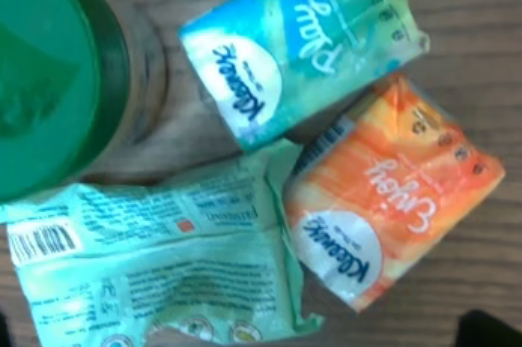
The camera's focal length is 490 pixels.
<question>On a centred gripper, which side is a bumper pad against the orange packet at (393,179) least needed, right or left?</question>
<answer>left</answer>
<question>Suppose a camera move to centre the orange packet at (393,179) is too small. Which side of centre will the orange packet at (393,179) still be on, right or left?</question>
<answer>right</answer>
